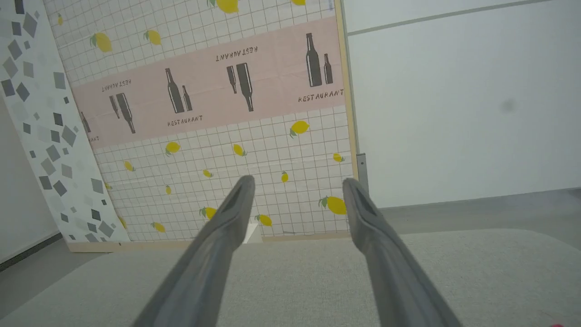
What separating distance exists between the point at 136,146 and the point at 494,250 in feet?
4.298

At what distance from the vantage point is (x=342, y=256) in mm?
418

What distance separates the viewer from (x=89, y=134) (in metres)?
1.095

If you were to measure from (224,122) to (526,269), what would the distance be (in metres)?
0.961

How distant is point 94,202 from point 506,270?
169.2cm

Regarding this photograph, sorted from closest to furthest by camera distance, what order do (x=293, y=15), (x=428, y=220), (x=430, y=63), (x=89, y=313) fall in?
1. (x=89, y=313)
2. (x=293, y=15)
3. (x=430, y=63)
4. (x=428, y=220)

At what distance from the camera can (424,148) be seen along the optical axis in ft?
3.343

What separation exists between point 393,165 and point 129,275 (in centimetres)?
104.8

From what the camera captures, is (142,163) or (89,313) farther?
(142,163)

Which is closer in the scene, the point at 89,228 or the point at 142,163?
the point at 142,163

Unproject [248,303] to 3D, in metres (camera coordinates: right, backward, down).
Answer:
(-0.067, -0.342, 0.217)

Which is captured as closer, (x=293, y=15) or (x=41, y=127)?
(x=293, y=15)

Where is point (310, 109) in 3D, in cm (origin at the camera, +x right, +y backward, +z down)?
(7.5, -88.4, -20.9)

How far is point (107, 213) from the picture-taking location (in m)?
1.232

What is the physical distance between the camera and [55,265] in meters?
1.310

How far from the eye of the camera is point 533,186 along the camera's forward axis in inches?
38.50

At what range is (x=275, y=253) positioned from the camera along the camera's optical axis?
1.517 ft

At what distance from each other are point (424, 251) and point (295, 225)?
689 millimetres

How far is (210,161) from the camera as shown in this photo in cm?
102.0

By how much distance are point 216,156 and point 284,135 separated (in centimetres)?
33.0

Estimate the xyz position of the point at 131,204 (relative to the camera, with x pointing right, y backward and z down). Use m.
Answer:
(-0.851, -1.177, 0.221)

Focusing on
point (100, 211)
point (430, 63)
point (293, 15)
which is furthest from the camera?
point (100, 211)

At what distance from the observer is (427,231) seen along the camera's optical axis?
97.6 cm
